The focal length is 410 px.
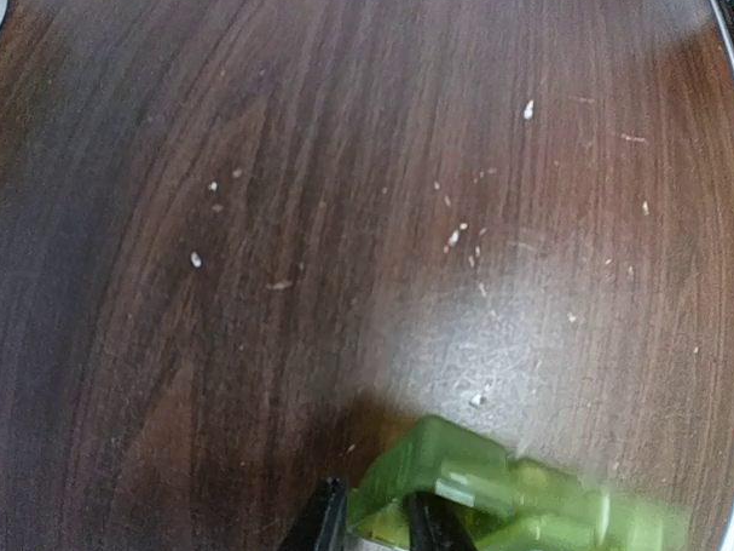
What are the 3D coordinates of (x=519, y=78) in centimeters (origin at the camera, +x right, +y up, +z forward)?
(5.8, 7.6, 13.6)

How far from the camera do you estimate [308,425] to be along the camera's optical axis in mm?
105

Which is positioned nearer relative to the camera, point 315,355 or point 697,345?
point 315,355

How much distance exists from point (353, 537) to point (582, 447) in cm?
8.3

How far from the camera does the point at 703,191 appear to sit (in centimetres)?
15.2

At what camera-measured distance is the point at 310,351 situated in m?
0.108

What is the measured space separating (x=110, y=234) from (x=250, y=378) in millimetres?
59

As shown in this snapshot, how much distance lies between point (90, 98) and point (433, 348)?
137mm

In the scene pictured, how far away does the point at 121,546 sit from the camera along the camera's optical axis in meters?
0.088

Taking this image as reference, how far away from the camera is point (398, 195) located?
0.392 ft

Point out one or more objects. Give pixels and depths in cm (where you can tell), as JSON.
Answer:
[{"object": "green pill box", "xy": [461, 469]}, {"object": "table", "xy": [281, 128], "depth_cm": 11.6}]

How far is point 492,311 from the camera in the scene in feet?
0.393

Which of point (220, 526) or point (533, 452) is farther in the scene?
point (533, 452)

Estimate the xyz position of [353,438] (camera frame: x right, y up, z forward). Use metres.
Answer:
(-0.004, -0.045, 0.107)

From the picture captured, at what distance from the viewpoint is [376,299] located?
0.114 m

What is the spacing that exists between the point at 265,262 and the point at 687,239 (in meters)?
0.176

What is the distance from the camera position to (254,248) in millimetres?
109

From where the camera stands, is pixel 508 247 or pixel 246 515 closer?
pixel 246 515
